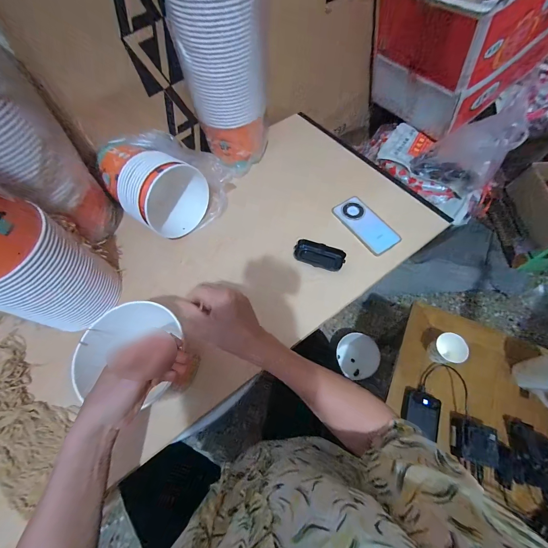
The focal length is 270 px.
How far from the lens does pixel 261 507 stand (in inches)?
10.40

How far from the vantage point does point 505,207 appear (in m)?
1.259

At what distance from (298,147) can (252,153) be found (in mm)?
344

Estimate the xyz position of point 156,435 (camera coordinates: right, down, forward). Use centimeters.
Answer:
(-20.2, 27.8, 45.7)

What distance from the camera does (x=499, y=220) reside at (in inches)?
50.34

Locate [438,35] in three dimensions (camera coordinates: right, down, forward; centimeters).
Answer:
(46.1, -66.8, 74.2)

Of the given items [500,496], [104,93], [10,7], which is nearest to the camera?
[10,7]

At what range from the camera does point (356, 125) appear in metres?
1.118

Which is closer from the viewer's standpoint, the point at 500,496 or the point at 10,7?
the point at 10,7

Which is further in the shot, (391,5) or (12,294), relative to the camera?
(391,5)

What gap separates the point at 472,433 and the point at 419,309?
290 mm

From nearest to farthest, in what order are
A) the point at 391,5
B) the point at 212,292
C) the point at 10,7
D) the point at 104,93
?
the point at 212,292 < the point at 10,7 < the point at 104,93 < the point at 391,5

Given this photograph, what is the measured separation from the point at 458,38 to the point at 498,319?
1.071 metres

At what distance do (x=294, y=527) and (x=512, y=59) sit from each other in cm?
125.6

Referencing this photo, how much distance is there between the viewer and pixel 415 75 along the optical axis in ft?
2.895

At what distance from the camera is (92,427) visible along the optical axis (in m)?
0.309

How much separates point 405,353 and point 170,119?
86.7cm

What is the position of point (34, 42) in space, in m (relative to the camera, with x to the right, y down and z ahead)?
(-0.462, -0.448, 0.513)

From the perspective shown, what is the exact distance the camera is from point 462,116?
91.5 centimetres

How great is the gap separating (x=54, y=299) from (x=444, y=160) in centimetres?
115.7

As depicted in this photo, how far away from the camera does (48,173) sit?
483 mm

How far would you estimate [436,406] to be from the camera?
61.9 cm
